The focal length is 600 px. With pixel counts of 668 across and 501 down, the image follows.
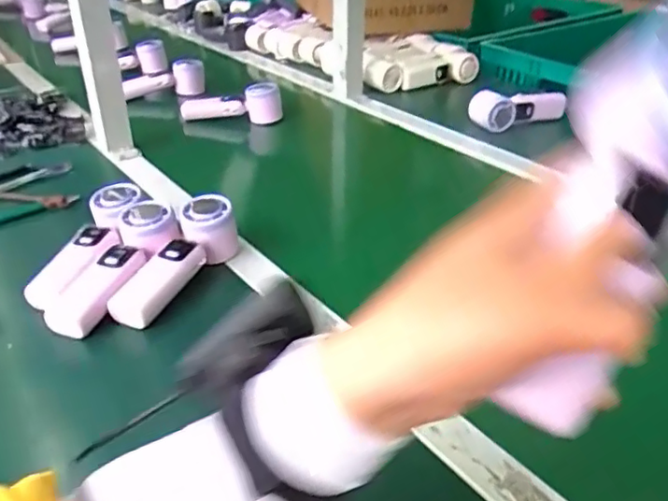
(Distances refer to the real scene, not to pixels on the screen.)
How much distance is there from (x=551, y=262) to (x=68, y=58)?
1.465m

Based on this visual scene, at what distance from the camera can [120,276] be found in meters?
0.565

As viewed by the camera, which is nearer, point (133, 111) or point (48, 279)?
point (48, 279)

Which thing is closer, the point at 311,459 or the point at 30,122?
the point at 311,459

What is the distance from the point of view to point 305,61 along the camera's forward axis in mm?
1280

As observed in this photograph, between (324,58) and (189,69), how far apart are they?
0.261 meters

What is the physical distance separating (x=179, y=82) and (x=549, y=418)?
1074 millimetres

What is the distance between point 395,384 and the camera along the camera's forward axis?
0.216m

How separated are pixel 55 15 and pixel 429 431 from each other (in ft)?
5.506

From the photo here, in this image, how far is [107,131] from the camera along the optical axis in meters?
0.955

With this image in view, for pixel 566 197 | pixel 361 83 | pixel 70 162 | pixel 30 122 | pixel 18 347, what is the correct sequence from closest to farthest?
pixel 566 197 < pixel 18 347 < pixel 70 162 < pixel 30 122 < pixel 361 83

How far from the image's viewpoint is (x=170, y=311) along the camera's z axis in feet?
1.840

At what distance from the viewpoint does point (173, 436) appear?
0.955 ft

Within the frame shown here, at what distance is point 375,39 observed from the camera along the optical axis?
1265mm

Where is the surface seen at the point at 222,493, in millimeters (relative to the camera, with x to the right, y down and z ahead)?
(-47, 102, 255)

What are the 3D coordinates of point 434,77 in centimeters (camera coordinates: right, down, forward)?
(19.1, -32.8, 114.2)

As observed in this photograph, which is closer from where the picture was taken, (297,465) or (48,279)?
(297,465)

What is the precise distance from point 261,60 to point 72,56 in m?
0.451

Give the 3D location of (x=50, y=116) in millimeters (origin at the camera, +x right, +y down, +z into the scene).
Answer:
(-461, -218, 985)

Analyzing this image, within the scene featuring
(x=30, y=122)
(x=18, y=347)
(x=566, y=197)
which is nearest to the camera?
(x=566, y=197)

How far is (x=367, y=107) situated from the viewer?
1084mm

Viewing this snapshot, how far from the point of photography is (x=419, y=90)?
44.83 inches

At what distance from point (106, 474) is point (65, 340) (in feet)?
0.895
